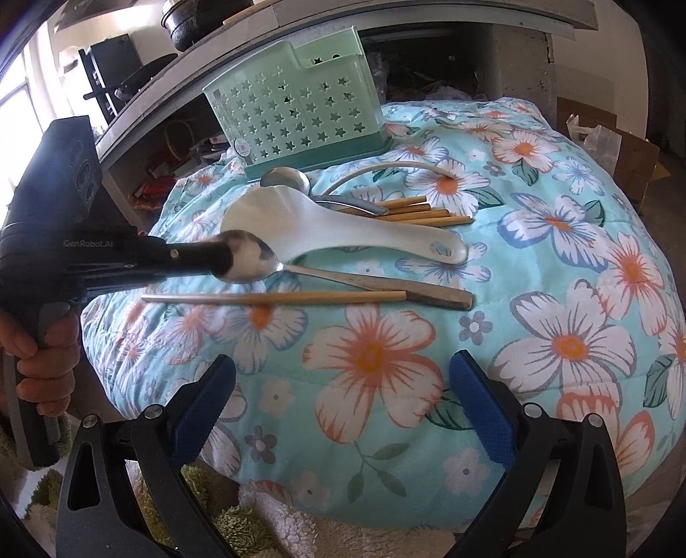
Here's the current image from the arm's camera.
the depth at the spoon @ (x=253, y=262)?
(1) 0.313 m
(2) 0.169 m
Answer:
2
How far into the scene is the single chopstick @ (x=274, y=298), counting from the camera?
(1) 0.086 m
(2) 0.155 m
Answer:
2
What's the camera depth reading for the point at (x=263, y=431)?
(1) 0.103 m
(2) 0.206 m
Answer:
1
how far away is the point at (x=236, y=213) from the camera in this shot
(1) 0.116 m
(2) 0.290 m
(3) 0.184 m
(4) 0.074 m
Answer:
3
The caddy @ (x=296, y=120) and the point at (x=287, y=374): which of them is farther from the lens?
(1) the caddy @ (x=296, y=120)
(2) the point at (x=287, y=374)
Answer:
1
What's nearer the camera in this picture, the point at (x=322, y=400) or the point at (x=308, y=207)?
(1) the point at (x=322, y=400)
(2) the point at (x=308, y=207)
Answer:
1
